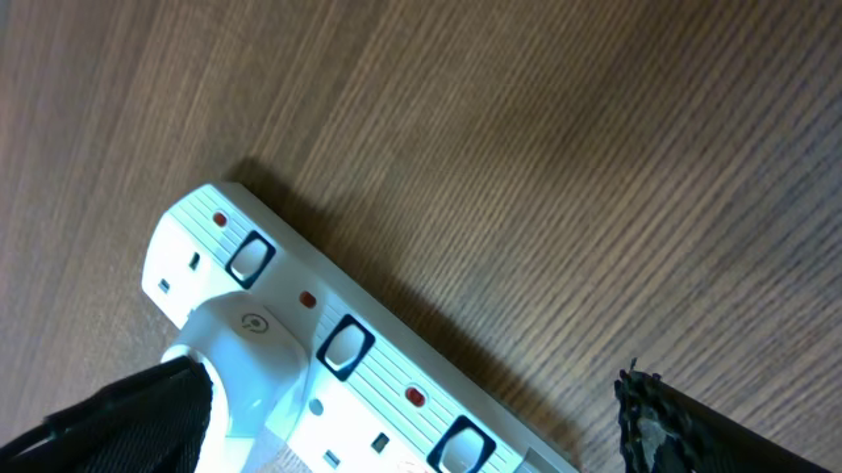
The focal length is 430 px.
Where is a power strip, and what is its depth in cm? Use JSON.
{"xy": [399, 415], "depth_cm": 15.0}
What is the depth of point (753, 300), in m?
0.123
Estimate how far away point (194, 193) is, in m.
0.186
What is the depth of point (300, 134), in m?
0.185
